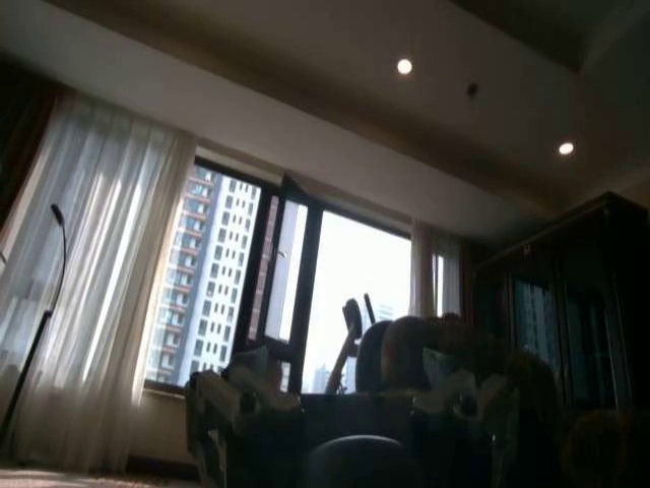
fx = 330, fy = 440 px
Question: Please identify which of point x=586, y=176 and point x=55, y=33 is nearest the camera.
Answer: Closer: point x=55, y=33

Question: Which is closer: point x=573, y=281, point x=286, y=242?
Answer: Pretty sure it's point x=573, y=281.

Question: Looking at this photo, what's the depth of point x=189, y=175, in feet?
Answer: I'd estimate 10.5 ft.

